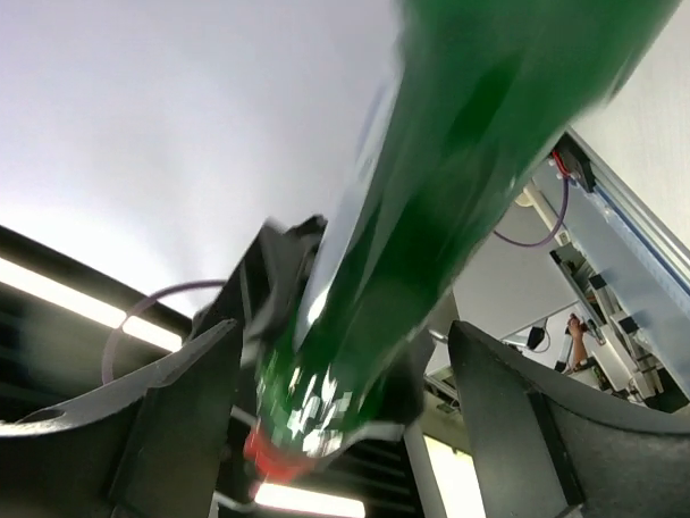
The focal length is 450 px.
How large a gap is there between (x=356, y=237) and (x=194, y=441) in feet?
0.20

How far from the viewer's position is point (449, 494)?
4.08m

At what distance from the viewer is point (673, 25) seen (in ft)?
0.68

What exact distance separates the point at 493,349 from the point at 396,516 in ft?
12.56

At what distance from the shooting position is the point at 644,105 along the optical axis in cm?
28.1

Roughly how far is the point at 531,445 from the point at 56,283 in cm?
249.5

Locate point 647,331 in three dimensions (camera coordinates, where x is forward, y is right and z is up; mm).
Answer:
(741, 516, -123)

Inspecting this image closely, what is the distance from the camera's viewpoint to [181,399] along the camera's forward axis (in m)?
0.10

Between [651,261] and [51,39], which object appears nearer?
[651,261]

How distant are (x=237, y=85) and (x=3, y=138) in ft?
1.27

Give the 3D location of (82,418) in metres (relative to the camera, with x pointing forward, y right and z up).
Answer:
(0.067, -0.040, -0.024)

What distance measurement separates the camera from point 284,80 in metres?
0.76

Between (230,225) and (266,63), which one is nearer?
(266,63)

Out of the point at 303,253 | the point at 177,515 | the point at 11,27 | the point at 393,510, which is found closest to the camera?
the point at 177,515

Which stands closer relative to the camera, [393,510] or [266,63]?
[266,63]

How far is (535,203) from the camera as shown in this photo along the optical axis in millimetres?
1028

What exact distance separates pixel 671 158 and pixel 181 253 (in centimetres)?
89.1

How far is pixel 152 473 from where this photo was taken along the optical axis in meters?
0.08

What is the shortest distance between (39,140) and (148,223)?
0.755ft

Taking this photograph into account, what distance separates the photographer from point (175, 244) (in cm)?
94.8

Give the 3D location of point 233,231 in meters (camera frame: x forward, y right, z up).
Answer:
(0.956, -0.239, 0.059)

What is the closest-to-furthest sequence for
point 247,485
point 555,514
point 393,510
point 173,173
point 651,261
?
1. point 555,514
2. point 247,485
3. point 651,261
4. point 173,173
5. point 393,510

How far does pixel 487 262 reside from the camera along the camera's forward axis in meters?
2.48
